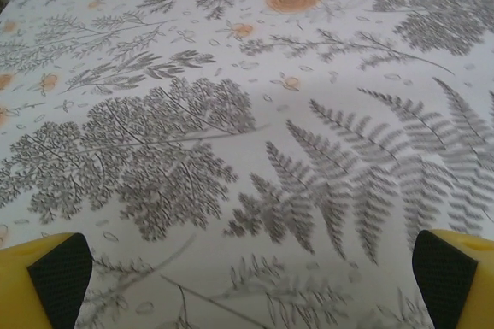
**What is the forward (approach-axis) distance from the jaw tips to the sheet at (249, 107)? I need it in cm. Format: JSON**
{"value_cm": 11.4}

